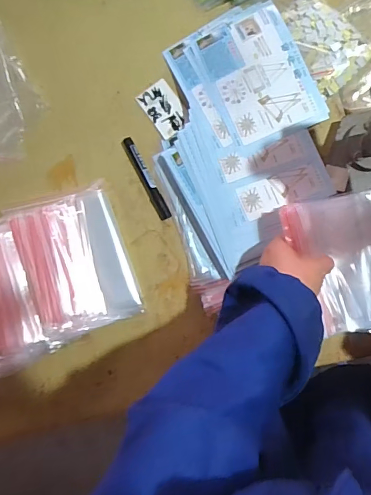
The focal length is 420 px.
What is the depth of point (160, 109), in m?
0.637
